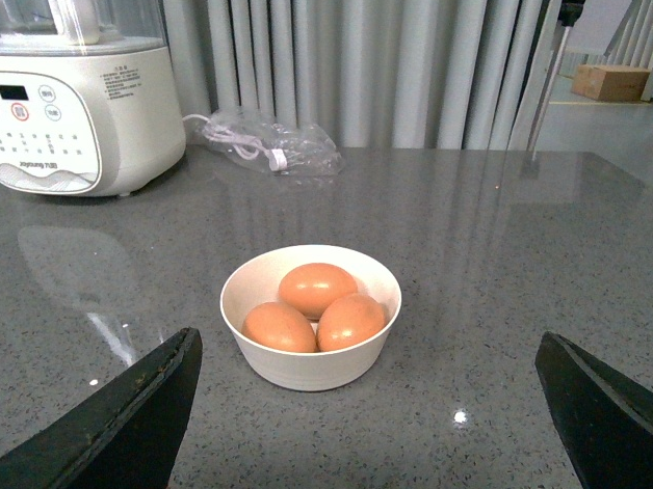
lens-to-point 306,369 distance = 9.3in
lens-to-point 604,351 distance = 11.5in
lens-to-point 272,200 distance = 20.7in
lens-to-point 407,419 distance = 9.5in
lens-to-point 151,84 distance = 19.7in
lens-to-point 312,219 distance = 18.9in
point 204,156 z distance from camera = 26.6in
